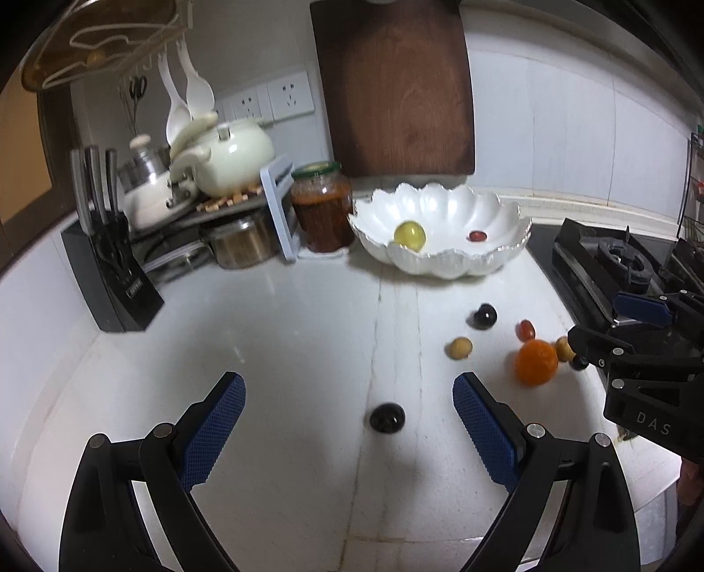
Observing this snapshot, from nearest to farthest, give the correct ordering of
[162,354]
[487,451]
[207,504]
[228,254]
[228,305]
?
[487,451]
[207,504]
[162,354]
[228,305]
[228,254]

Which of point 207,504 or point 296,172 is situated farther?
point 296,172

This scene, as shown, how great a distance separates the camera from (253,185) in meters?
0.414

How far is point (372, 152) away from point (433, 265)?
0.907 feet

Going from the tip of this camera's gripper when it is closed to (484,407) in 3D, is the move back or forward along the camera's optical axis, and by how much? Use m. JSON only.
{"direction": "back", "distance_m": 0.050}

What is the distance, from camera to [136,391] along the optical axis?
27.1 centimetres

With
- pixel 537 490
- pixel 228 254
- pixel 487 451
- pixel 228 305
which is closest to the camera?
pixel 537 490

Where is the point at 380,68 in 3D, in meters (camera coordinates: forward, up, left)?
(0.340, 0.398, -0.055)

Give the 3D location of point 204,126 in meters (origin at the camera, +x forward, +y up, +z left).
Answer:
(0.319, 0.272, 0.228)

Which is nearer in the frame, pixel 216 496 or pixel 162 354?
pixel 216 496

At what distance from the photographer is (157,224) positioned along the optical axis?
395mm

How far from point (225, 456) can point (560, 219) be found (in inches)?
28.76

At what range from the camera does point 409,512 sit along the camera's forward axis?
0.150m

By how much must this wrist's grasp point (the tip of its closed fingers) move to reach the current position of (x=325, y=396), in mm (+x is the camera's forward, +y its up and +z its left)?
(116, -59, 22)

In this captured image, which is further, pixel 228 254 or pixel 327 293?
pixel 228 254

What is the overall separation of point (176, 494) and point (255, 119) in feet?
1.639

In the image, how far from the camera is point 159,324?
0.385 meters

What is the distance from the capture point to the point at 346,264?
1.389 ft

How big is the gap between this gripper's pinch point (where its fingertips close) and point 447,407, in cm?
13.6

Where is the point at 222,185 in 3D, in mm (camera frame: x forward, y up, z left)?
(387, 188, 210)

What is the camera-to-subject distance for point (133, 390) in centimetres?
27.2

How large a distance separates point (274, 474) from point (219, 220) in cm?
38.5

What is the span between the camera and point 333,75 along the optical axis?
0.357 metres

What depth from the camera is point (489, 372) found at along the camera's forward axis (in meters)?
0.232

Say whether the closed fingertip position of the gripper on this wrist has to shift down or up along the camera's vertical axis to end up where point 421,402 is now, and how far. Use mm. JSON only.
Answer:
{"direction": "down", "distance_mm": 59}

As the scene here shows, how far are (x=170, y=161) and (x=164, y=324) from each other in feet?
1.009

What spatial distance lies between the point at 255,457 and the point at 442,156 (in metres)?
0.527
